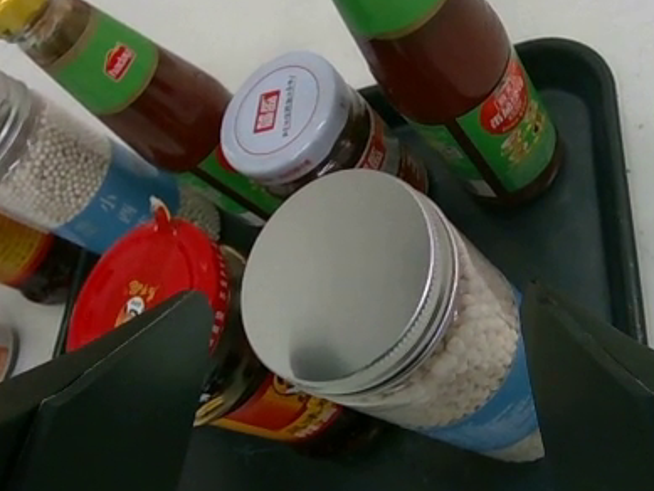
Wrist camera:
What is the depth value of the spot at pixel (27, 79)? Approx. 65.1 centimeters.
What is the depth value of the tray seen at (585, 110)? Approx. 30.7 centimeters.
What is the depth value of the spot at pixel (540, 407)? Approx. 13.0 centimeters.
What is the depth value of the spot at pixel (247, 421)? Approx. 24.4 centimeters.
